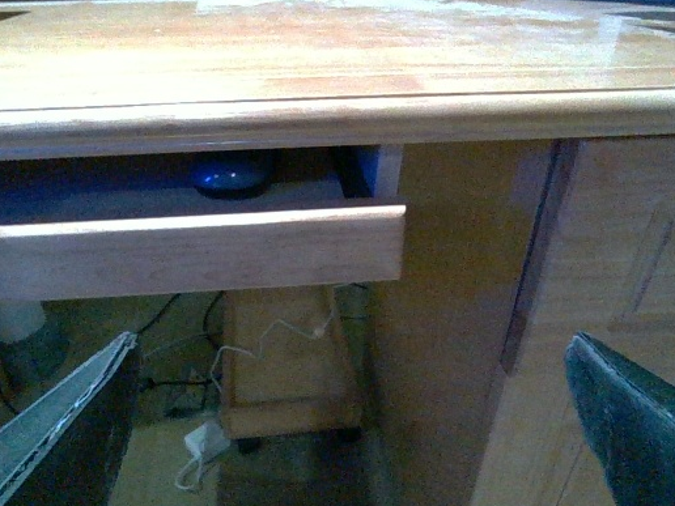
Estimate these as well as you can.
[request] Tell me the distance from the viewpoint to point (x=96, y=358). In millimeters, please. Answer in JSON.
[reply] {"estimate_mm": 87}
[request] Can you estimate how far point (x=191, y=453) is from point (x=217, y=263) in millimeters? Answer in JSON.
[reply] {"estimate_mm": 762}
[request] Compute the depth of point (x=191, y=453) in camera coordinates. In millimeters, please. Answer in JSON.
[reply] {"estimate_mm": 936}
[request] Point (x=359, y=238) and point (x=237, y=485): which one is nearer to the camera? Answer in JSON.
[reply] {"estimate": "point (x=359, y=238)"}
[request] What is the direct line distance between point (x=96, y=358) and point (x=237, y=485) in millimeters? Answer in JSON.
[reply] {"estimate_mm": 901}
